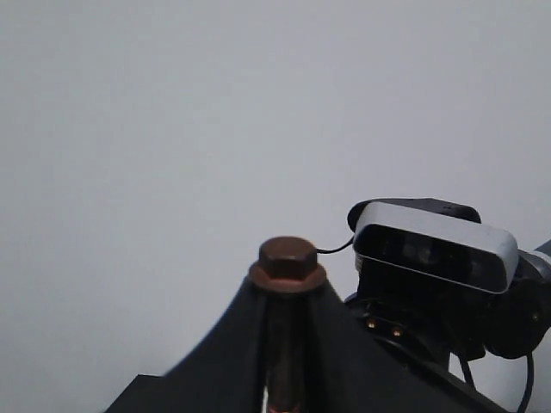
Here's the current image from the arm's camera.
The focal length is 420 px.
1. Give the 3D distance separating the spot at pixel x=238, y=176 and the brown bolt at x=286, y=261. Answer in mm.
Just about 628 millimeters.
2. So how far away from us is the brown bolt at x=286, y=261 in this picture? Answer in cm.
Roughly 11 centimeters.
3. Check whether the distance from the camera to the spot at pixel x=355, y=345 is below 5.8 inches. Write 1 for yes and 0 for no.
1
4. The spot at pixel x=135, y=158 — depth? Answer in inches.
29 inches or so.
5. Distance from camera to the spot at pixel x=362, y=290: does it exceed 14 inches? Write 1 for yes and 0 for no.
0
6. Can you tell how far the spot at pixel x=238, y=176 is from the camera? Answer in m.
Around 0.73 meters.
